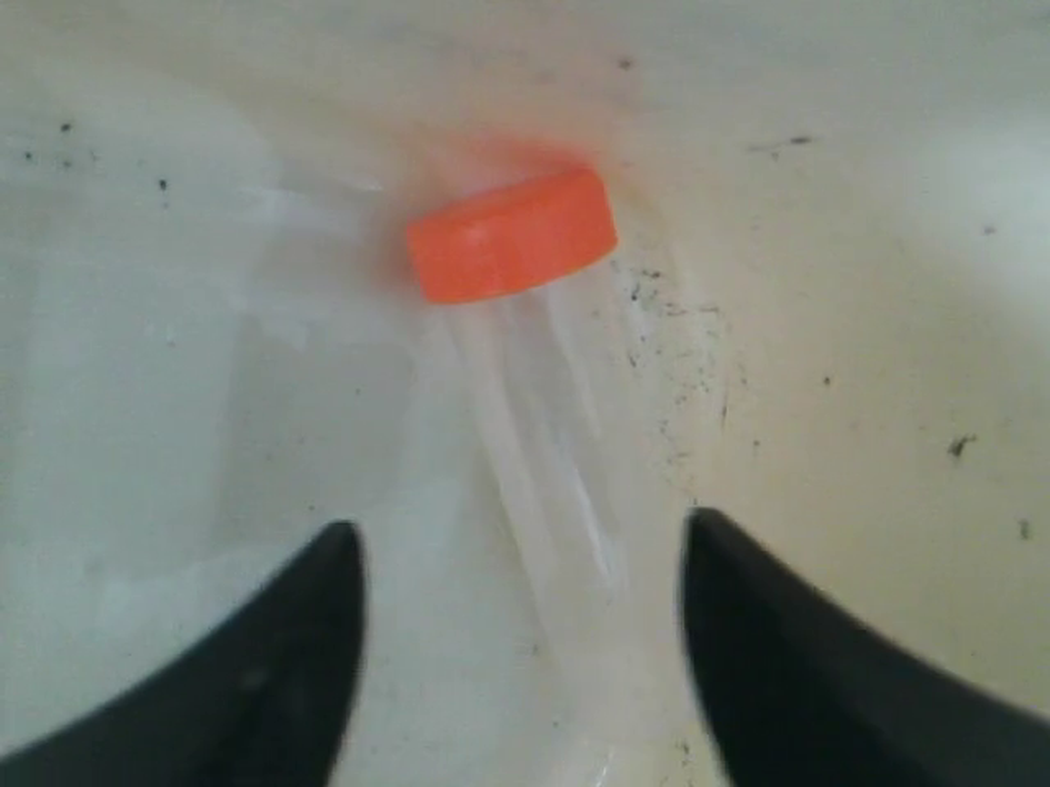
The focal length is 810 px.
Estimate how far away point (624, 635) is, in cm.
17.5
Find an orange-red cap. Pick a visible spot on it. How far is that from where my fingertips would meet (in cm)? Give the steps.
Where the fingertips would meet: at (519, 572), depth: about 12.0 cm
Orange-red cap: at (504, 241), depth: about 12.6 cm
Forward = object depth - fingertip depth = 12.6 - 12.0 = 0.6 cm
Right of the fingertips: about -0.2 cm
Down from the fingertips: about -5.0 cm
Total distance = sqrt(forward^2 + right^2 + down^2) = sqrt(0.6^2 + (-0.2)^2 + (-5.0)^2) = 5.0 cm
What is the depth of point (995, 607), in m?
0.115
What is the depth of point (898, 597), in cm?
12.8
